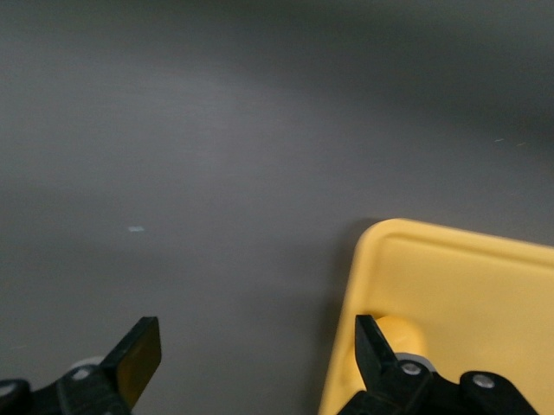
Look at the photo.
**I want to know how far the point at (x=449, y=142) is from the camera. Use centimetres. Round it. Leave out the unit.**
36

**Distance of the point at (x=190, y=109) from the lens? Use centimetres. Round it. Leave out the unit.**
37

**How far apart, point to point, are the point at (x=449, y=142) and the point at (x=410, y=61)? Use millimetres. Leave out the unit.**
95

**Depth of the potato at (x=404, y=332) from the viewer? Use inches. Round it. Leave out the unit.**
13

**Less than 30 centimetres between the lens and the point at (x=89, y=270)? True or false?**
false

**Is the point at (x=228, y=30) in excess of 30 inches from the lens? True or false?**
false

